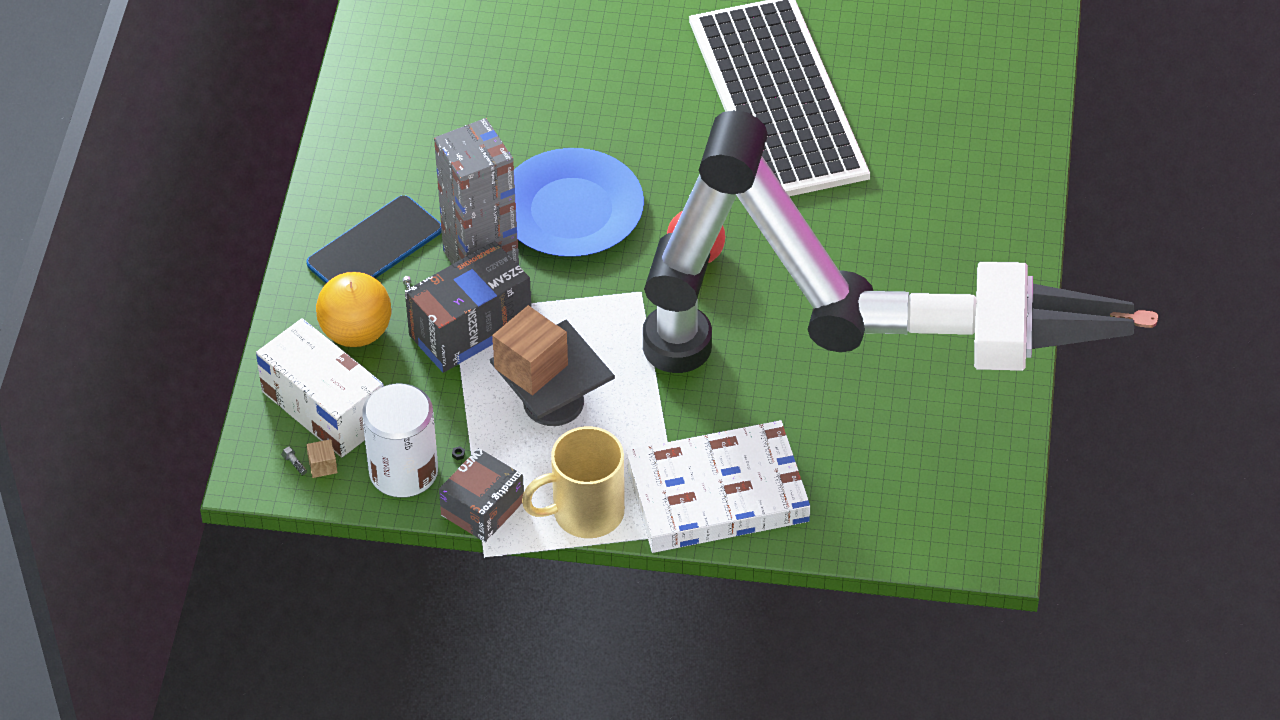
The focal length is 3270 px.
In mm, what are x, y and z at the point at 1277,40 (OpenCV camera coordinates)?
(969, -486, 4978)

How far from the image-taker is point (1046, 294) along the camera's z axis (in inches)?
134.12

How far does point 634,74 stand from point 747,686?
859 millimetres

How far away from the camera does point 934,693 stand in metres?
4.241

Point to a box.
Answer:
(466, 305)

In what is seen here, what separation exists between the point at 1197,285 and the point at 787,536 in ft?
4.612

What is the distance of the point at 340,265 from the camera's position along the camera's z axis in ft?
12.092

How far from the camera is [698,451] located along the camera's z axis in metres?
3.490

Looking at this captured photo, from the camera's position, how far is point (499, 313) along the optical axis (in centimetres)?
358.8

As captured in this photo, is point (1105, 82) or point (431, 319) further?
point (1105, 82)

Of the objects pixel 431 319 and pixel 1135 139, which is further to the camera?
pixel 1135 139

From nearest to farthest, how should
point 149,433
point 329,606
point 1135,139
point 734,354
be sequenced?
point 734,354 → point 149,433 → point 329,606 → point 1135,139

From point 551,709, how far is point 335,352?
2.842 ft

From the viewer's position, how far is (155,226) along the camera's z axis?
397.5 cm

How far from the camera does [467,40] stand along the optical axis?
3918 mm

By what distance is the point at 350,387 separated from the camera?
3.496 meters

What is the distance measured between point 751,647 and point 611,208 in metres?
0.794

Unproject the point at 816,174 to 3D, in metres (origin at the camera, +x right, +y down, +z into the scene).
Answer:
(0.202, -0.213, 3.756)

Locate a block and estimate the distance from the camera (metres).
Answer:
[530,350], 3.460 metres
